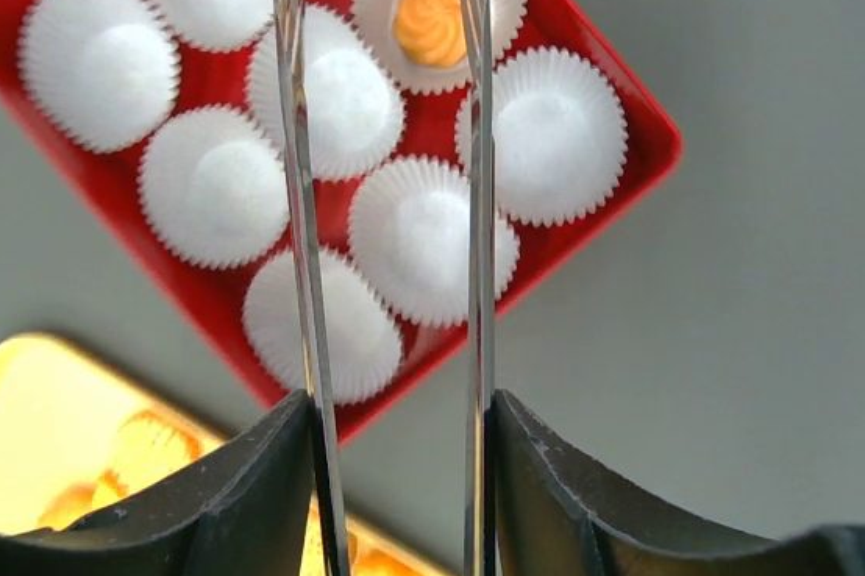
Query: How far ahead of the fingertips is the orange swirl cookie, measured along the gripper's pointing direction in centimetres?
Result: 19.2 cm from the fingertips.
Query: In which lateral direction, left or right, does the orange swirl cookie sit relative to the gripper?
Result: It's right for the orange swirl cookie.
